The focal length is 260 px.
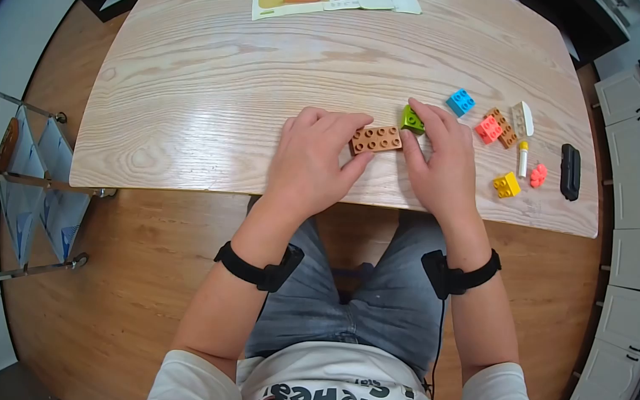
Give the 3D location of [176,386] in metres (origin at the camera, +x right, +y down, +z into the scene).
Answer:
(-0.148, 0.180, 0.181)

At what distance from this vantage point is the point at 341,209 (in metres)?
1.01

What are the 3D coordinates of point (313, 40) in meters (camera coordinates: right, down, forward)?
(-0.012, -0.245, 0.346)

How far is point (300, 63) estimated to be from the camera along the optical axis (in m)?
0.34

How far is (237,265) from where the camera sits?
0.27m

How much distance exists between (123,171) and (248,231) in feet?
0.84

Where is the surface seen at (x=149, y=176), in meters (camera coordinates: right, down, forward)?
(-0.253, -0.042, 0.327)

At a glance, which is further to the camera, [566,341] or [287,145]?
[566,341]

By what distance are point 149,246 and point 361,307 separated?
104.9 centimetres

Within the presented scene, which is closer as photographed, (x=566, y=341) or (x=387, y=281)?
(x=387, y=281)

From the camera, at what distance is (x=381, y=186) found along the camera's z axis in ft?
1.06

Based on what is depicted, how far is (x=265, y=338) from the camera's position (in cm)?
41.3

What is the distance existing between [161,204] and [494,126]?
125.8cm

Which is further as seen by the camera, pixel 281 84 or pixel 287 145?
pixel 281 84

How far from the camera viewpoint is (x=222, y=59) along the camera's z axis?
0.34 metres

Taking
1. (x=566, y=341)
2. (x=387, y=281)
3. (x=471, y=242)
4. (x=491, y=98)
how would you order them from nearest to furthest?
1. (x=471, y=242)
2. (x=491, y=98)
3. (x=387, y=281)
4. (x=566, y=341)

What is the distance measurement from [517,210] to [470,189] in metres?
0.14

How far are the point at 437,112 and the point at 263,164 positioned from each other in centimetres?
23.2

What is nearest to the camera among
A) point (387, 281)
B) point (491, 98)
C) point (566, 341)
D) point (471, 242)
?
point (471, 242)

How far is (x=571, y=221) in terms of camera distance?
317mm

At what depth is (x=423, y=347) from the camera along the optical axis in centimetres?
41.7

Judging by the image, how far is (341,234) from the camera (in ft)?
3.33

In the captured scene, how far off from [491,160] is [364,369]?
35.4cm
